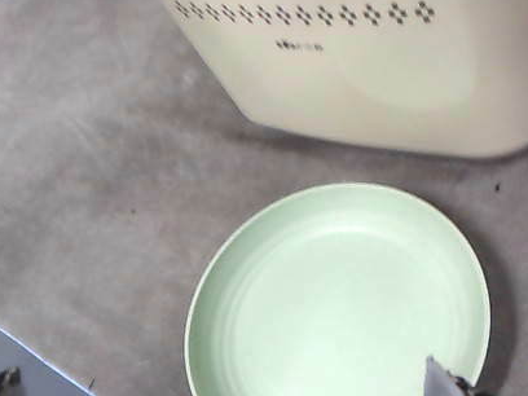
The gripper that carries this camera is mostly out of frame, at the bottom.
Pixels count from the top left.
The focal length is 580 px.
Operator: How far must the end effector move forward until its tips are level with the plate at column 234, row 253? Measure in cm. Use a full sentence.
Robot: Projected onto the approach axis, the distance from the fingertips to the plate at column 234, row 253 comes to 29.1 centimeters.
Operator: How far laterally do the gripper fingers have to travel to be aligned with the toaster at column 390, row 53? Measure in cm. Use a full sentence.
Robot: For the fingers to line up with the toaster at column 390, row 53, the hand should shift 8.5 centimeters to the right.
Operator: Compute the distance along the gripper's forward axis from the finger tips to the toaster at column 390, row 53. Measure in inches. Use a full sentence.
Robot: The approach depth from the fingertips to the toaster at column 390, row 53 is about 8.6 inches.
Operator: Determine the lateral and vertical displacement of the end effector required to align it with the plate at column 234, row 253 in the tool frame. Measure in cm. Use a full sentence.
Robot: The alignment correction needed for the plate at column 234, row 253 in the gripper's frame is 0.3 centimeters to the right and 7.1 centimeters down.
